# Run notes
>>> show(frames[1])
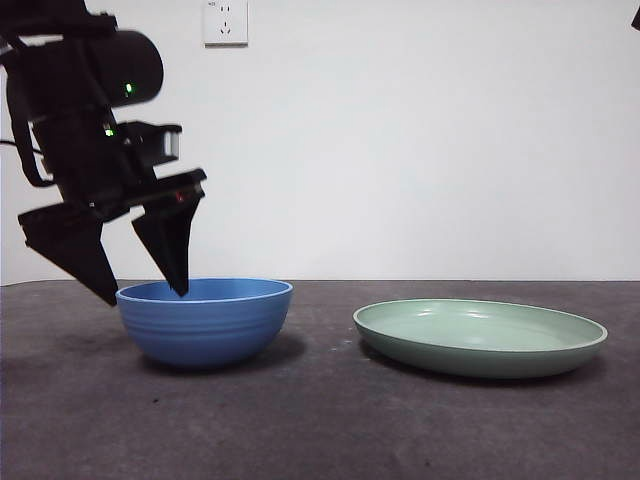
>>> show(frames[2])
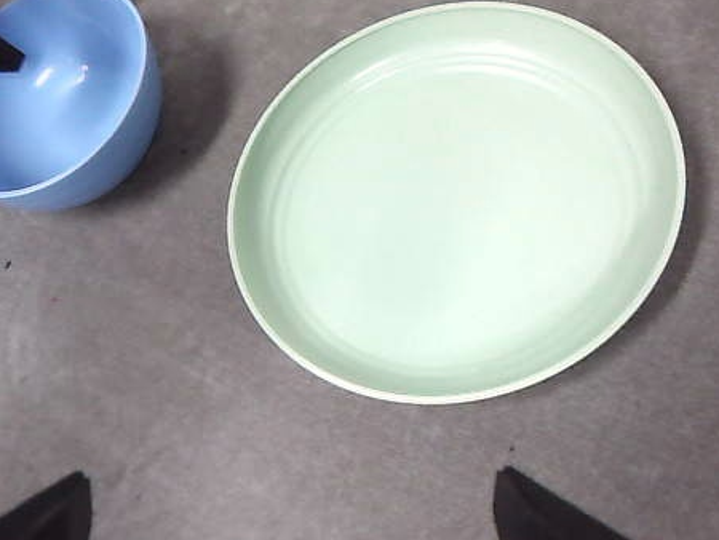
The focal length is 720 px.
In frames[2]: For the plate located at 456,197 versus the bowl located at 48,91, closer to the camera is the plate.
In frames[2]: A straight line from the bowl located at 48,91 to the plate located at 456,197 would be 10 in long.
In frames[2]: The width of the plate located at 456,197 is 8 in.
